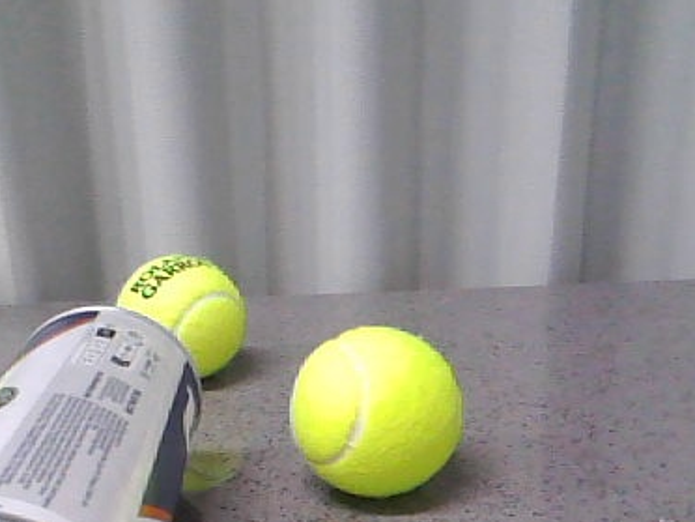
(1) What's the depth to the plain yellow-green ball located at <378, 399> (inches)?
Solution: 13.2
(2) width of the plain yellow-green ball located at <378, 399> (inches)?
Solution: 2.6
